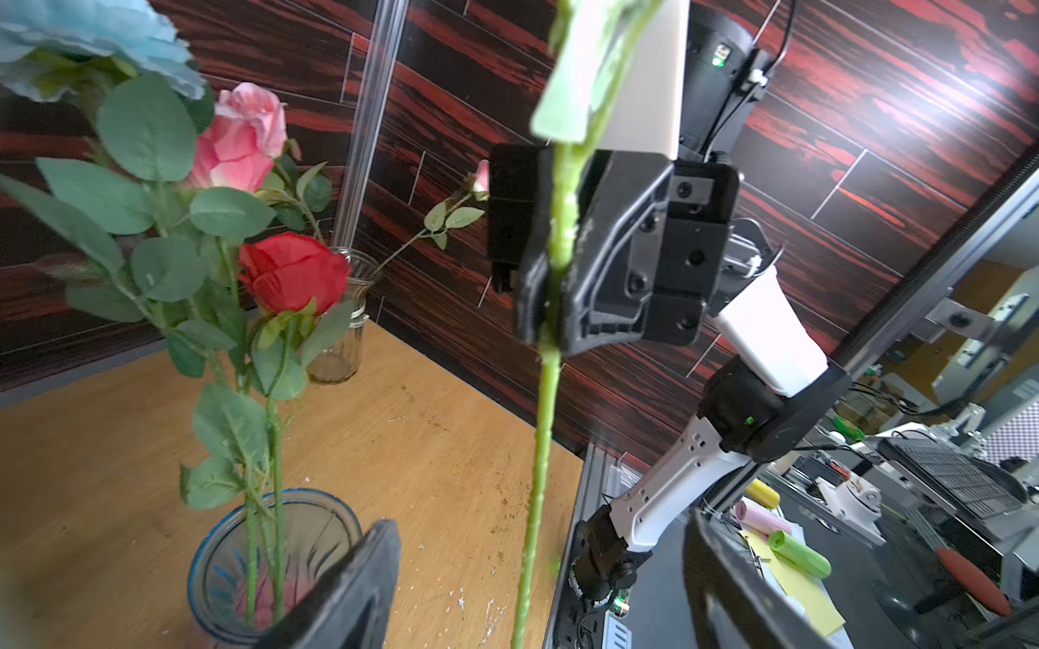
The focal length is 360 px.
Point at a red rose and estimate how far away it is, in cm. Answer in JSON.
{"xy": [294, 271], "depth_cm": 25.6}
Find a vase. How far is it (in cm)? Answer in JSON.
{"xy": [322, 528], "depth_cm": 29.5}
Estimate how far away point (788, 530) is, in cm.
91.8
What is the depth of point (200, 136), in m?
0.216
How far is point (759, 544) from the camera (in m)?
0.851
